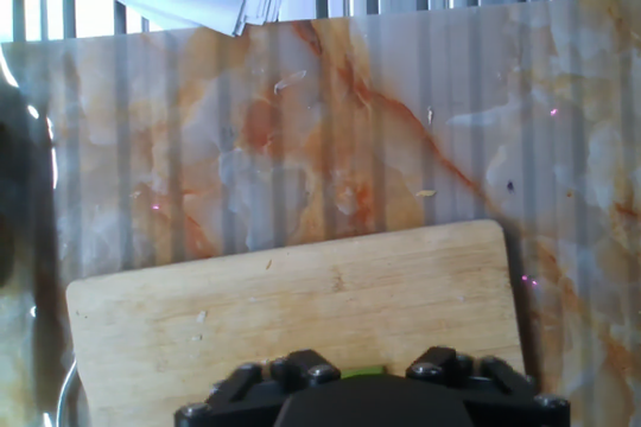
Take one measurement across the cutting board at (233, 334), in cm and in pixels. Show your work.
Real size ≈ 32.6 cm
Edge pixels: (77, 359), (511, 292)
Size in the image = √((511 - 77)² + (359 - 292)²) = 439 px
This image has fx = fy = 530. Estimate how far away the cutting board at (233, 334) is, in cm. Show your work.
Distance from the camera = focal length × real size / size in the image = 530 × 32.6 / 439 = 39.4 cm
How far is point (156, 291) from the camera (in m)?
0.399
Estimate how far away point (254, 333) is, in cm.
39.9
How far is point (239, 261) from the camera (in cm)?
40.0
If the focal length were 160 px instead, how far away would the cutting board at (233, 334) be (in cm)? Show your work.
Distance from the camera = focal length × real size / size in the image = 160 × 32.6 / 439 = 11.9 cm
